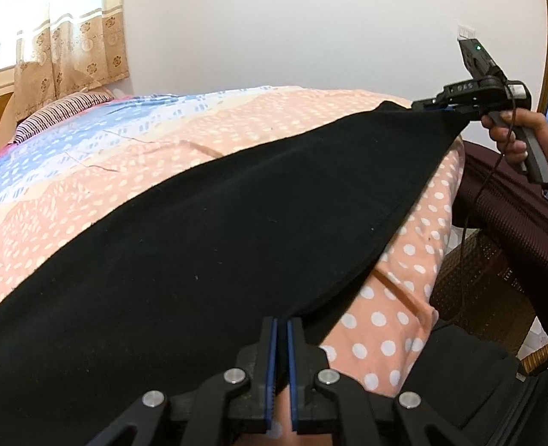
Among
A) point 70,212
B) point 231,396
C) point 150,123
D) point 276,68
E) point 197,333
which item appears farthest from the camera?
point 276,68

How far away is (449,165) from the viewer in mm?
280

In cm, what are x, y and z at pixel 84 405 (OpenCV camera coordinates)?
(-8.5, 7.5, 7.0)

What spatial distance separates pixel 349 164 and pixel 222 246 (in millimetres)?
151

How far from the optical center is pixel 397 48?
92.9 centimetres

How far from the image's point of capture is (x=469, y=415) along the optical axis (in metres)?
0.13

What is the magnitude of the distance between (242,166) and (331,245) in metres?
0.10

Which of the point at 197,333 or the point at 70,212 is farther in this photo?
the point at 70,212

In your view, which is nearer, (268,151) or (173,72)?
(268,151)

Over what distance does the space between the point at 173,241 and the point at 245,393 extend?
0.10 metres

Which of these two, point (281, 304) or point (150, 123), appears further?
point (150, 123)

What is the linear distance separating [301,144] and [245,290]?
0.17 meters

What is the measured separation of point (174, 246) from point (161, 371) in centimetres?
7.0

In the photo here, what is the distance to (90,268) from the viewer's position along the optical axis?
12.1 centimetres

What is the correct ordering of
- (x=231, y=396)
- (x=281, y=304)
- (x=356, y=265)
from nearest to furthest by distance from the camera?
(x=231, y=396)
(x=281, y=304)
(x=356, y=265)

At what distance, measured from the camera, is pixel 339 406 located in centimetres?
5.6

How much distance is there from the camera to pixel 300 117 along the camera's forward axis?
359mm

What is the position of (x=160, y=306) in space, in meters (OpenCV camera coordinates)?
(-0.056, 0.039, 0.114)

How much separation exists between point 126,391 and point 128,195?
0.564ft

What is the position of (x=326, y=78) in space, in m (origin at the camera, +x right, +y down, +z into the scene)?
(0.262, -0.765, 1.209)

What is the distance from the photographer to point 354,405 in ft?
0.18

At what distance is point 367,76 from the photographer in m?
1.09

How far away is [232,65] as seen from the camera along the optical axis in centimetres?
144.3
